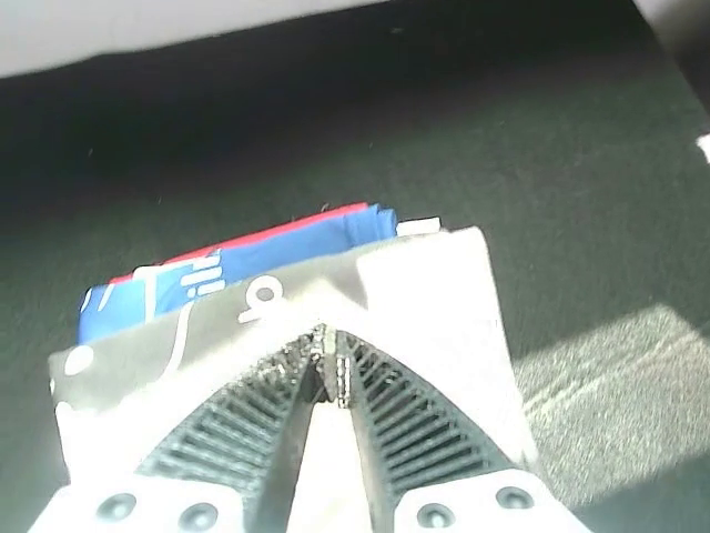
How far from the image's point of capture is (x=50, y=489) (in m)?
0.261

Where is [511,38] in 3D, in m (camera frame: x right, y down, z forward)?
(0.124, -0.169, 0.387)

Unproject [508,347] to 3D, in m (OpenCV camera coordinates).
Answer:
(0.097, 0.054, 0.309)

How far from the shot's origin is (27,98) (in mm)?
334

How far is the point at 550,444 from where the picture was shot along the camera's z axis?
292 mm

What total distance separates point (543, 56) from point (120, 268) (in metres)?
0.335

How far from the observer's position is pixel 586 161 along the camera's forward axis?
0.356 metres

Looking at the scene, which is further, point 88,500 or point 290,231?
point 290,231

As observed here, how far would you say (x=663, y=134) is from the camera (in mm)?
368

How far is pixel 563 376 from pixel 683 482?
89 mm

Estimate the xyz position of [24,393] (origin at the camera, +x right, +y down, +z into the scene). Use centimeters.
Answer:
(-17.6, 7.3, 27.4)

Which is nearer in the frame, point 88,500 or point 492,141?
point 88,500

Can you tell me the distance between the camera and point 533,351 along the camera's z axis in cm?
30.9

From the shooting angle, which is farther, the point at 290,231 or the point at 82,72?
the point at 82,72

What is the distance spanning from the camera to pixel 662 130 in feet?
1.209

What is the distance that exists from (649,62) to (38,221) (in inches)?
17.57

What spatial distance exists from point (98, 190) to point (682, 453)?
0.388 meters

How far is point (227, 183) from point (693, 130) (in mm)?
338

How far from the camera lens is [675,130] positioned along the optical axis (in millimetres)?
369

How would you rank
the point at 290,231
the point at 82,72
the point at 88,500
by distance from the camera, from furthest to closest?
the point at 82,72, the point at 290,231, the point at 88,500

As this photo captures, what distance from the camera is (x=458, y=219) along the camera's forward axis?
1.100 feet

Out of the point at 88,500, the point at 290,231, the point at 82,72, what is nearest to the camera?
the point at 88,500

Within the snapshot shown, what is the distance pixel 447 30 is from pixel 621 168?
0.536 feet
